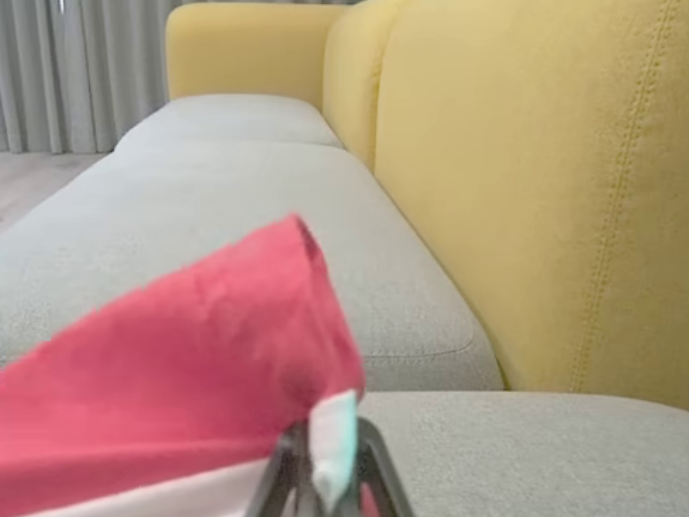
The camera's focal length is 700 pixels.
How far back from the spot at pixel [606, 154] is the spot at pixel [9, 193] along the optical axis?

2.11m

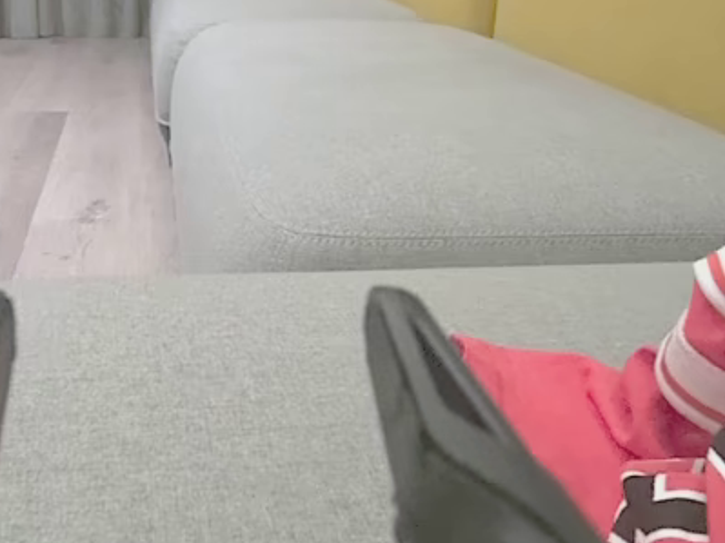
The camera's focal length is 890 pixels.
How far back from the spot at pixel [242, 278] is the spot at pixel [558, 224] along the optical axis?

0.23m

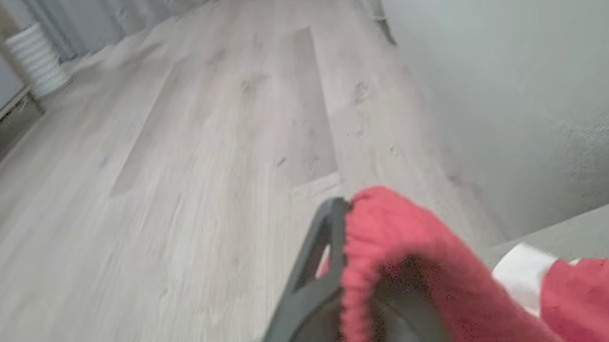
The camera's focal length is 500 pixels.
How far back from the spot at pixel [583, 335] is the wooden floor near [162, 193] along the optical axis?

1.23m

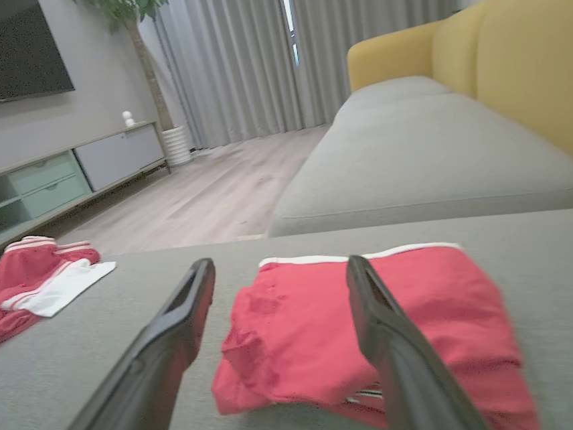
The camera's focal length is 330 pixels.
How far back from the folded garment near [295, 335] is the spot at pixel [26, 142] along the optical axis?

2.03m

